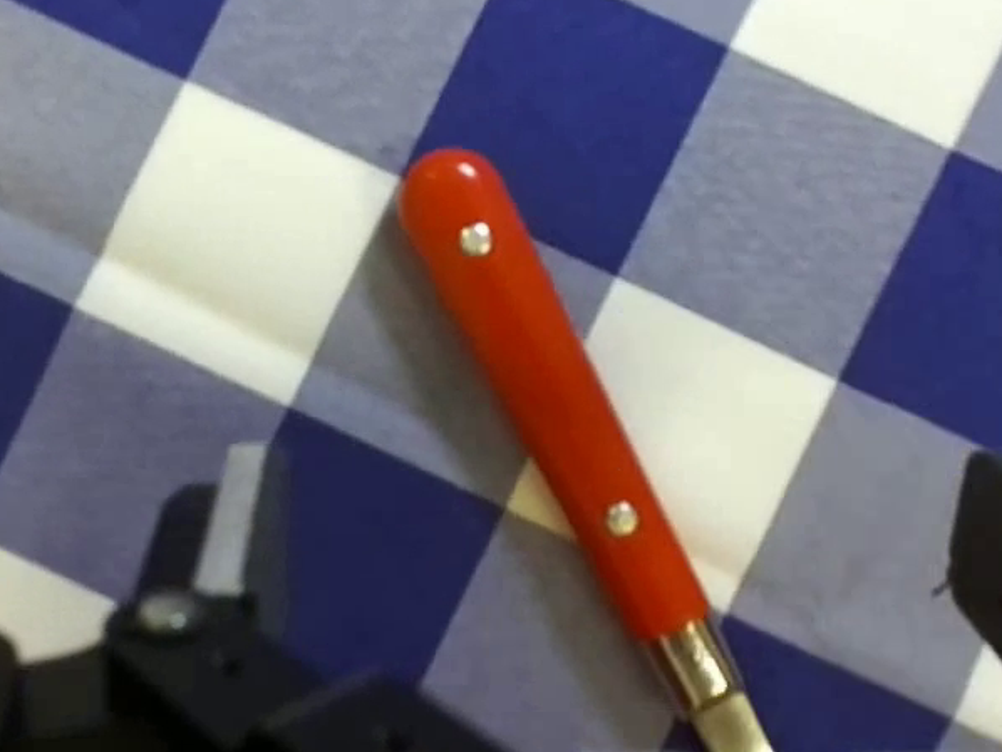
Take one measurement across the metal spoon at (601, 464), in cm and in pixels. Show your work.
Actual size ≈ 1.5 cm
Edge pixels: (548, 492), (633, 448)
Size in the image = √((633 - 548)² + (492 - 448)²) = 96 px
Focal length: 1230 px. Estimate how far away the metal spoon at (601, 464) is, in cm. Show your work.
Distance = focal length · actual size / size in the image = 1230 · 1.5 / 96 = 19.2 cm
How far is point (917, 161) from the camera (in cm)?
20.4
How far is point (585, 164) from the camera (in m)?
0.207
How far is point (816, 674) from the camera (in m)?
0.204
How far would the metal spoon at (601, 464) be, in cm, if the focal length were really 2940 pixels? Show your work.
Distance = focal length · actual size / size in the image = 2940 · 1.5 / 96 = 45.9 cm
